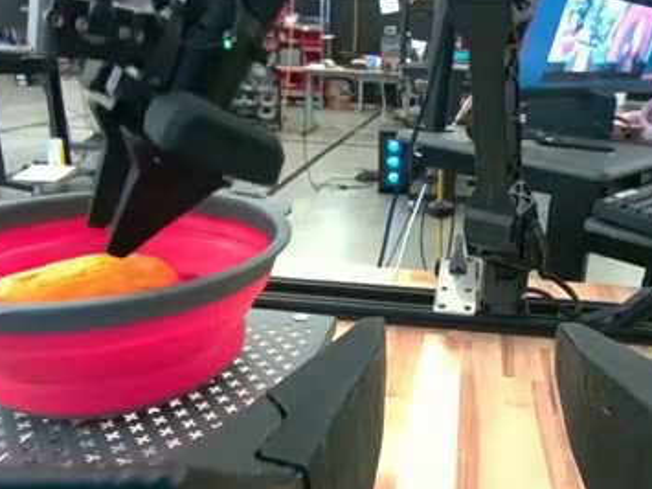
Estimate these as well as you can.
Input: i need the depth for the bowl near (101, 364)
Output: 29.3 cm.
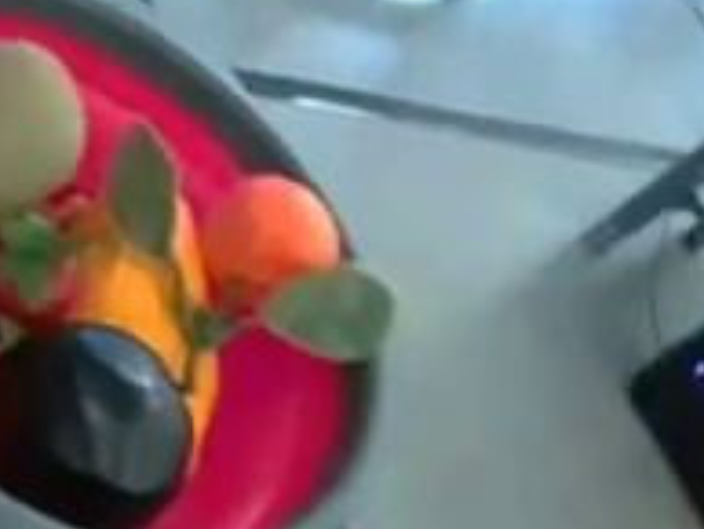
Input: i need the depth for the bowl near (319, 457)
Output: 34.7 cm.
